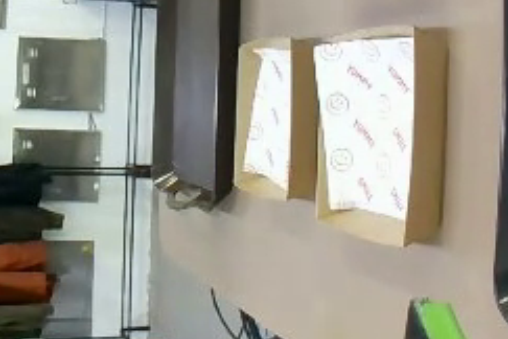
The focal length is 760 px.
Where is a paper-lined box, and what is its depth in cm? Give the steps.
Position in the image: (381, 78)
Endpoints: (380, 30), (380, 241)
Apparent size = 241 - 30 = 211 px
Real size: about 15.0 cm
Depth = focal length * real size / apparent size = 760 * 15.0 / 211 = 54.0 cm
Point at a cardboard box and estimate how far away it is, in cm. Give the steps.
Position in the image: (260, 183)
Endpoints: (276, 38), (276, 199)
Apparent size = 199 - 38 = 161 px
Real size: about 15.3 cm
Depth = focal length * real size / apparent size = 760 * 15.3 / 161 = 72.2 cm
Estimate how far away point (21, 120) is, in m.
4.17
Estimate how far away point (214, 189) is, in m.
0.86
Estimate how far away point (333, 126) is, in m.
0.58
